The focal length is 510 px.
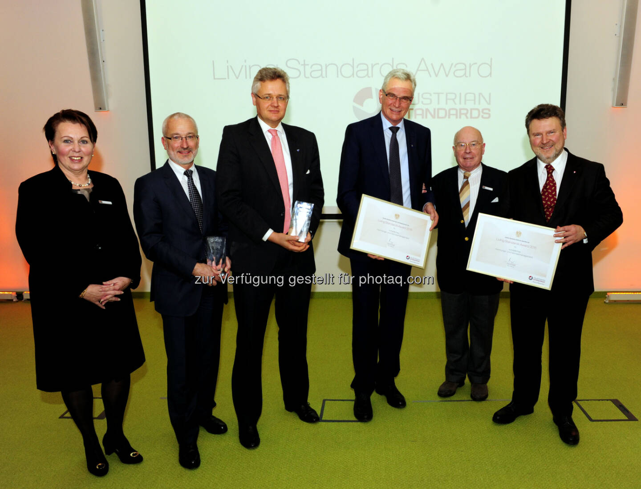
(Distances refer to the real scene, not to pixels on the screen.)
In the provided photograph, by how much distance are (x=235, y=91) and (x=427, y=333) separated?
308cm

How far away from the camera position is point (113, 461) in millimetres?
2703

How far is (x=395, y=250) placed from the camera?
2914 mm

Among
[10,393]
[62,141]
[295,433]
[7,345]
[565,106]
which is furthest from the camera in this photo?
[565,106]

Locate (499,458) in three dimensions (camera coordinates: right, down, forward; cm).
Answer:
(93, 112, 265)

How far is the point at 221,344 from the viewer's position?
4.43 meters

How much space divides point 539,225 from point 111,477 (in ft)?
8.41

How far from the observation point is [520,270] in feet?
9.05

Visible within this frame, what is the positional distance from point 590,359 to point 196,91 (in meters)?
4.41

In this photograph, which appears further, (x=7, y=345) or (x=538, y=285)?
(x=7, y=345)

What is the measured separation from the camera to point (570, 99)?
5289 mm

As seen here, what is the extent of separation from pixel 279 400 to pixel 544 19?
172 inches

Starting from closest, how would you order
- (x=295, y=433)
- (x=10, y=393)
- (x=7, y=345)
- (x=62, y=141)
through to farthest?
(x=62, y=141)
(x=295, y=433)
(x=10, y=393)
(x=7, y=345)

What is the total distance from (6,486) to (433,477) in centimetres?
213

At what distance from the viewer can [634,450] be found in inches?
107

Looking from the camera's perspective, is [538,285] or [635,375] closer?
[538,285]

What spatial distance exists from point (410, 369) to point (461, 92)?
9.52 feet

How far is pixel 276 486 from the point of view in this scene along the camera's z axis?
2.46 metres

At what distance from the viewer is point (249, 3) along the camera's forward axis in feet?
16.6

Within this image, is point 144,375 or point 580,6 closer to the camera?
point 144,375

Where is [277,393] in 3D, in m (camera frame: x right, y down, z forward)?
(-0.30, 1.02, 3.48)

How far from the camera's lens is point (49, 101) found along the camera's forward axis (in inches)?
218

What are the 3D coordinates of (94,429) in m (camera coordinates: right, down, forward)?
(-1.14, 0.93, 2.54)
